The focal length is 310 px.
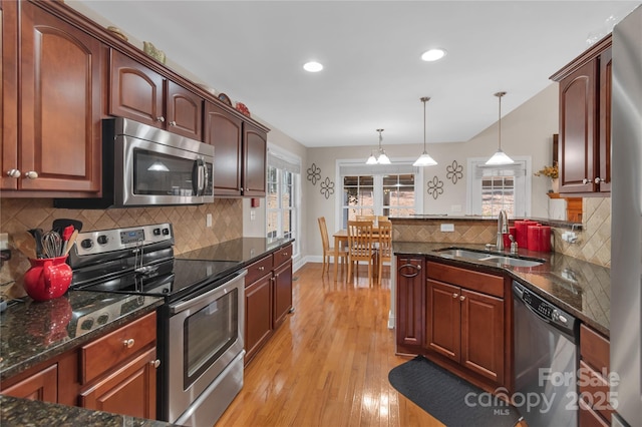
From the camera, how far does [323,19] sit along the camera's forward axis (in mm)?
1924

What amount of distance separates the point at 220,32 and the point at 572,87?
2.19 meters

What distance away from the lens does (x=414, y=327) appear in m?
2.55

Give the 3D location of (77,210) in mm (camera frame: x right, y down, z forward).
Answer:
(-1312, -14, 1674)

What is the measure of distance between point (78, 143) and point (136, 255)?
0.84m

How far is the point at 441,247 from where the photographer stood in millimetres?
2855

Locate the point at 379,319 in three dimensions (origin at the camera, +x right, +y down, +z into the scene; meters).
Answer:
(0.65, 1.17, 3.42)

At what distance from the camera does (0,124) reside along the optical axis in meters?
1.06

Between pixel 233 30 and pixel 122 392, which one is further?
pixel 233 30

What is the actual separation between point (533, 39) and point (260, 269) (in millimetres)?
2633

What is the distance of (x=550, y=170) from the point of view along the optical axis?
534cm

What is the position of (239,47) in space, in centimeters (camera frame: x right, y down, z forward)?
(-60, -122, 227)

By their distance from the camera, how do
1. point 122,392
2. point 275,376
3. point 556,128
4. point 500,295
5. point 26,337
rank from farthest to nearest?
1. point 556,128
2. point 275,376
3. point 500,295
4. point 122,392
5. point 26,337

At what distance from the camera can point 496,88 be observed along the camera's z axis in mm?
3154

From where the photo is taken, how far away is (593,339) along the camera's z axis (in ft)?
3.84

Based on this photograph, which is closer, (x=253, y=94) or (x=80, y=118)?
(x=80, y=118)

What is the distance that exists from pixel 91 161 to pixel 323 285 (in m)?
3.76

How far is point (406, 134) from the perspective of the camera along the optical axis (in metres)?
5.30

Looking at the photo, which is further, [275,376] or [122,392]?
[275,376]

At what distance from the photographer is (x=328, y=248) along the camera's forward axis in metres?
5.41

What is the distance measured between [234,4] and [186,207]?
60.0 inches

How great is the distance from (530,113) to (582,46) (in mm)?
3695

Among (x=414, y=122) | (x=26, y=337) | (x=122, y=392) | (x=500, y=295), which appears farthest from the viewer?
(x=414, y=122)
